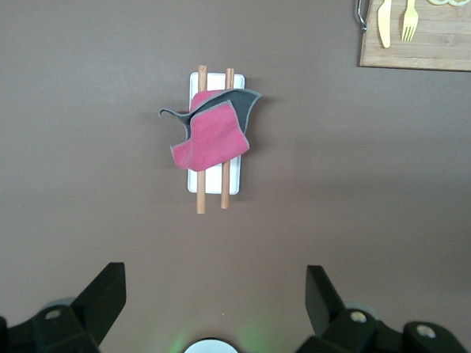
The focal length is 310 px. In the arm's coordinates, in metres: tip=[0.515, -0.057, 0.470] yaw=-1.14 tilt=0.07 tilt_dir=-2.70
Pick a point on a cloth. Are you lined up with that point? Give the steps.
Cloth: pixel (214, 123)
Where the gripper would land: (230, 166)
Gap right in the picture ≈ -0.022 m
Gap up in the picture ≈ 0.077 m
Picture right, in the arm's axes = (cos(yaw), sin(yaw)) = (cos(-1.14), sin(-1.14)) = (0.418, -0.909)
Picture up, in the arm's axes = (-sin(yaw), cos(yaw)) = (0.909, 0.418)
Move = gap right · picture right + gap up · picture up = -0.022 · (0.418, -0.909) + 0.077 · (0.909, 0.418) = (0.061, 0.052) m
New position = tip + move = (0.515, -0.057) + (0.061, 0.052) = (0.576, -0.005) m
Length of the move = √(0.061² + 0.052²) = 0.080 m
Lined up (within 0.02 m)? 0.080 ≥ 0.02, so no
